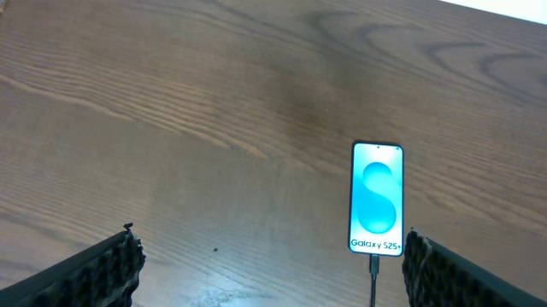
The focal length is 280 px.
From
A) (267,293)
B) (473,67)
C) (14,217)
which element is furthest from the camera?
(473,67)

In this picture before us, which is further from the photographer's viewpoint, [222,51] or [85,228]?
[222,51]

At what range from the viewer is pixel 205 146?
424mm

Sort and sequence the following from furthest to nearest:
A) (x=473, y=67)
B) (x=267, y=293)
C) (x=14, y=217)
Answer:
(x=473, y=67) → (x=14, y=217) → (x=267, y=293)

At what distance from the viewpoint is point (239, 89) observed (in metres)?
0.443

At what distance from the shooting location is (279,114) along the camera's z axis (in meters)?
0.434

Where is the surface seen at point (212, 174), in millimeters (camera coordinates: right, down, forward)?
(-94, 31, 414)

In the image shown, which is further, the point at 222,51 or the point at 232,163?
the point at 222,51

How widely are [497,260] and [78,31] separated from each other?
746 mm

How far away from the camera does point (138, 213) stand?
1.320 feet

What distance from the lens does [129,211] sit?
0.403 meters

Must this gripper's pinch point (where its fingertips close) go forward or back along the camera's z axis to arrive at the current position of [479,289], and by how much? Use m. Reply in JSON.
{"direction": "back", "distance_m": 0.032}

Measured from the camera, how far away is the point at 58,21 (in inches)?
18.69

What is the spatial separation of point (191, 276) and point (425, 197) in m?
0.352

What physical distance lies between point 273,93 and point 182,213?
22.8cm

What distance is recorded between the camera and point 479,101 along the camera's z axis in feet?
1.427

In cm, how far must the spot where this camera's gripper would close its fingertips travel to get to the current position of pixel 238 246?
31.6

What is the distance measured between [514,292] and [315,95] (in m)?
0.397

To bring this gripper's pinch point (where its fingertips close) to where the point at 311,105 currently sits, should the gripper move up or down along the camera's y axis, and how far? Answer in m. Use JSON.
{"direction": "up", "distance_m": 0.110}

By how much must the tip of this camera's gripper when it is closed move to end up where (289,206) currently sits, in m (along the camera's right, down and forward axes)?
(0.021, 0.043, 0.307)

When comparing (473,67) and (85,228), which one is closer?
(85,228)

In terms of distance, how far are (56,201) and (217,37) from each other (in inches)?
13.95

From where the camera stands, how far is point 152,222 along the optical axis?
0.400 metres

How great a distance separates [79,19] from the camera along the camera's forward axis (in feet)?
1.560

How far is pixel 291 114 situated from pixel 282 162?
3.03 inches

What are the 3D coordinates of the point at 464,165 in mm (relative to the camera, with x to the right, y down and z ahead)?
(283, 17, 413)

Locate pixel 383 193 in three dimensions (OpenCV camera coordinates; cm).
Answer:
(15.5, 5.7, 39.8)
